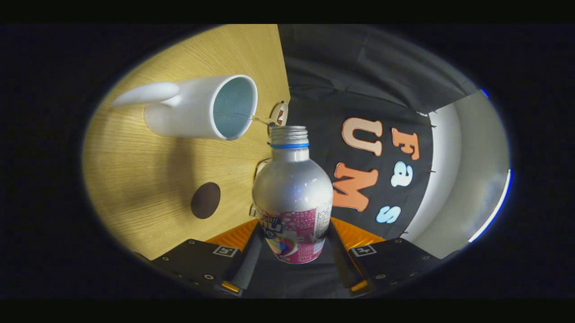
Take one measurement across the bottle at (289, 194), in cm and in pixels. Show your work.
True size ≈ 5.8 cm
Endpoints: (252, 194), (333, 194)
Apparent size = 333 - 252 = 81 px
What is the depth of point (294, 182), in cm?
9.5
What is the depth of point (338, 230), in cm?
10.9
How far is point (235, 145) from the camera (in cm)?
40.1
